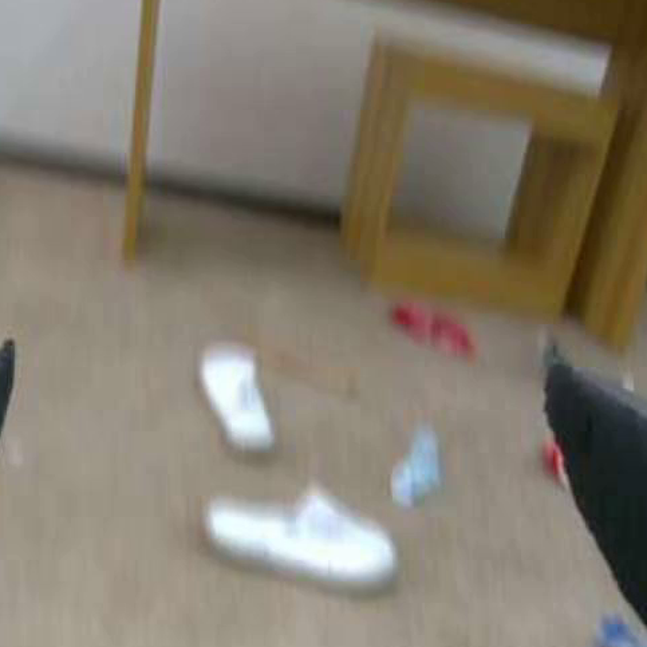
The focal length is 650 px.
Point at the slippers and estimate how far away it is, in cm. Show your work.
Position in the image: (303, 539)
Edge pixels: (206, 508), (396, 557)
Span in the image = √((396 − 206)² + (557 − 508)²) = 196 px
Real span ≈ 26.6 cm
Depth = focal length × real span / span in the image = 650 × 26.6 / 196 = 88.2 cm
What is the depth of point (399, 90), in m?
1.694
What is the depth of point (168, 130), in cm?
210.5
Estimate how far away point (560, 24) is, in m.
1.800
